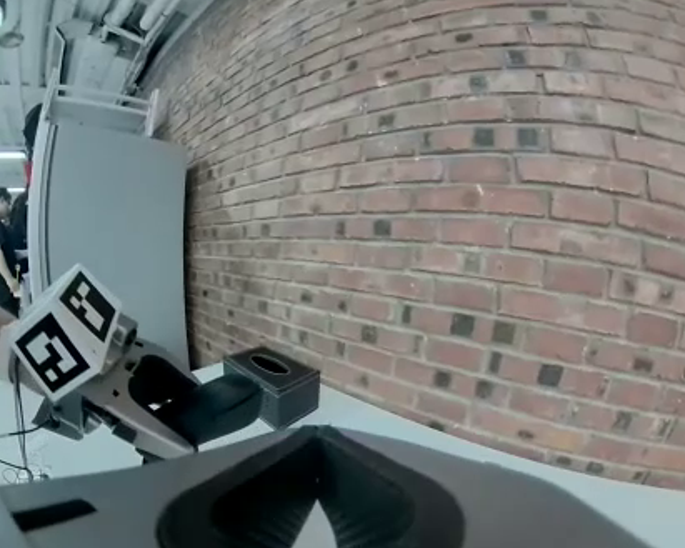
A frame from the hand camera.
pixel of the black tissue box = (272, 382)
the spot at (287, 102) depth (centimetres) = 66.6
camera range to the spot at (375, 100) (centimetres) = 52.9
